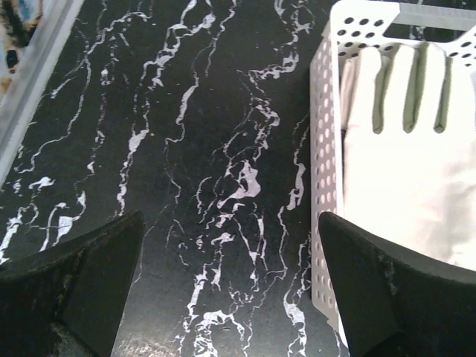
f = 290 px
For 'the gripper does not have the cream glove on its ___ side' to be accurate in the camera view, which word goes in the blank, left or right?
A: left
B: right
A

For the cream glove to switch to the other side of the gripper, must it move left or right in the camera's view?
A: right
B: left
B

